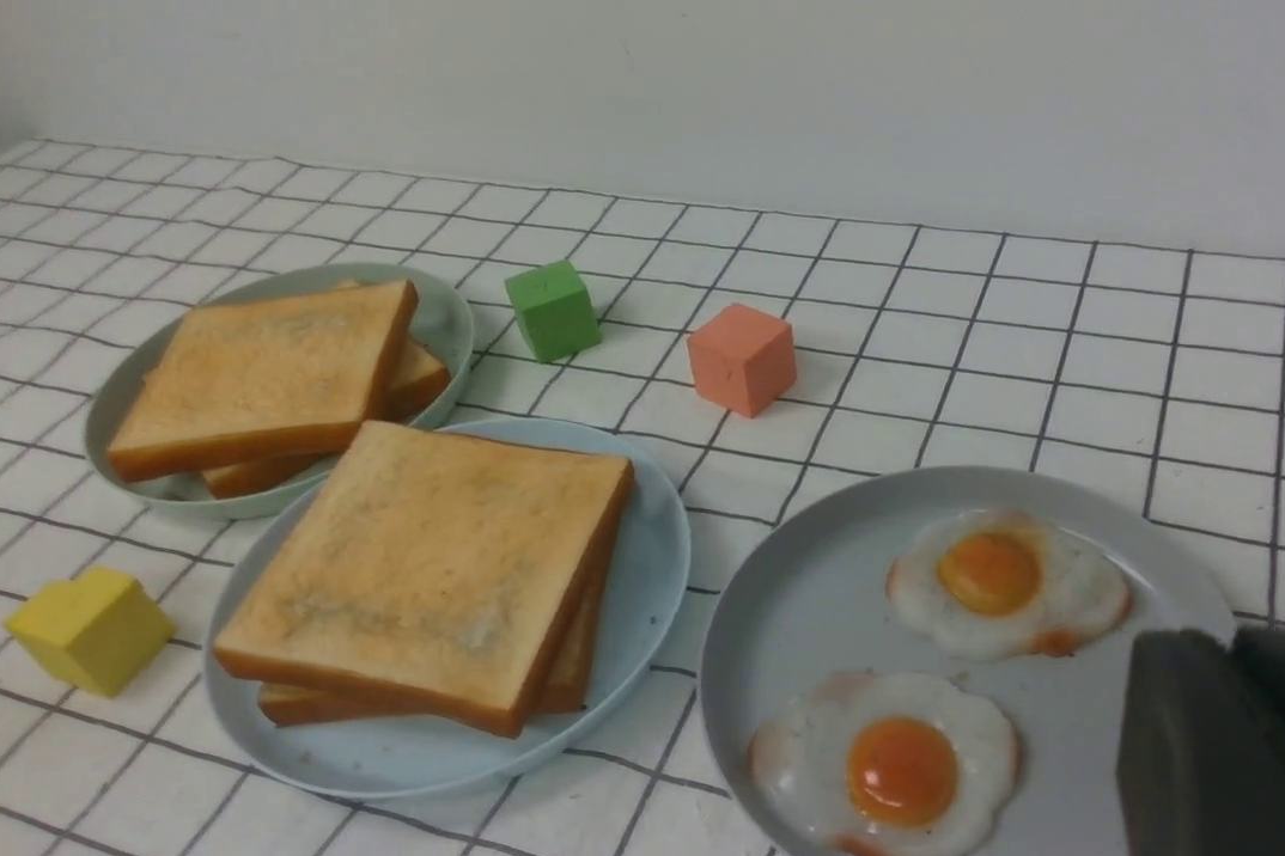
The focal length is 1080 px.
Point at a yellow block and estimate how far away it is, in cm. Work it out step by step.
Location: (91, 625)
Edge pixels: (50, 582), (135, 674)
Span in the image = sqrt((135 - 50)^2 + (674 - 582)^2) = 125 px
Real span: about 4.9 cm
Depth = focal length * real span / span in the image = 1080 * 4.9 / 125 = 42.3 cm
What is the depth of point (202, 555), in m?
0.484
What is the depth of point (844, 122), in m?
0.595
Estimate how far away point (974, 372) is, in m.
0.519
